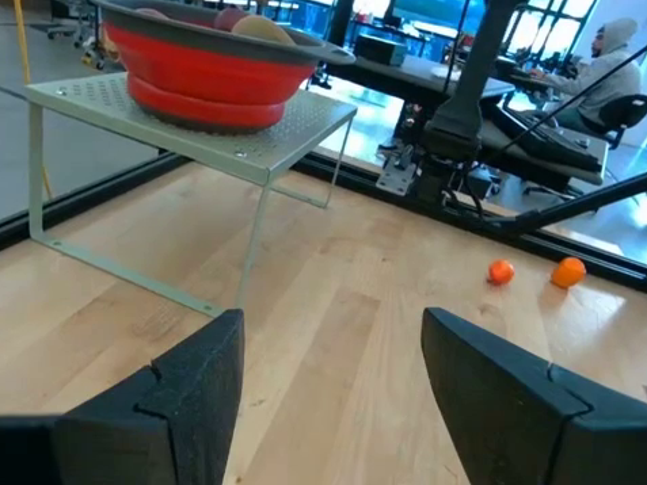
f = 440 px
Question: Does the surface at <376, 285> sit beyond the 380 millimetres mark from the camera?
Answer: Yes.

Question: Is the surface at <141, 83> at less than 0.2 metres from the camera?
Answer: No.

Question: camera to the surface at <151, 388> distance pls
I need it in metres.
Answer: 0.064 metres.

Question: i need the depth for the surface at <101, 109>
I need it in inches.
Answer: 13.5 inches from the camera.

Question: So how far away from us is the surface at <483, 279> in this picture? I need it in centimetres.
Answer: Close to 58.3 centimetres.

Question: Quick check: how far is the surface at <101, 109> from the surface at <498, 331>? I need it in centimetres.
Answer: About 44.7 centimetres.

